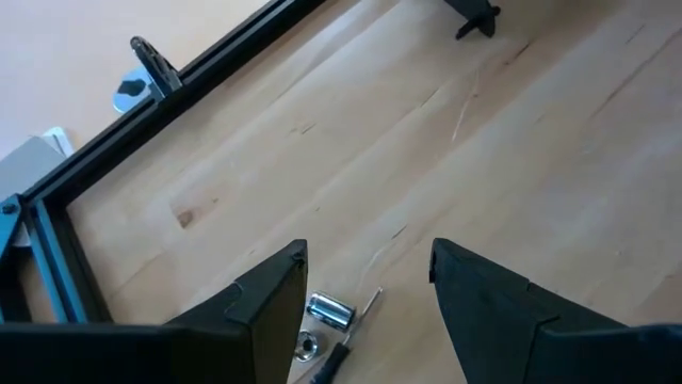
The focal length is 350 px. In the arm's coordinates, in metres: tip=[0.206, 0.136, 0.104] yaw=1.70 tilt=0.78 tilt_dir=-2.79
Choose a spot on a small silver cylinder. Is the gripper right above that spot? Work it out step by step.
Small silver cylinder: at (325, 308)
Spot straight below the gripper: (401, 298)
Gap right in the image ~ -0.045 m
Gap up in the image ~ -0.006 m
Image right, in the arm's axes = (cos(yaw), sin(yaw)) = (cos(1.70), sin(1.70)) = (-0.129, 0.992)
Image up, in the arm's axes = (-sin(yaw), cos(yaw)) = (-0.992, -0.129)
Move = gap right * image right + gap up * image up = -0.045 * (-0.129, 0.992) + (-0.006) * (-0.992, -0.129) = (0.012, -0.044) m
New position = tip + move = (0.206, 0.136) + (0.012, -0.044) = (0.218, 0.092) m
Length of the move = sqrt(0.012**2 + (-0.044)**2) = 0.046 m
Lined up (within 0.02 m)? 0.046 >= 0.02, so no
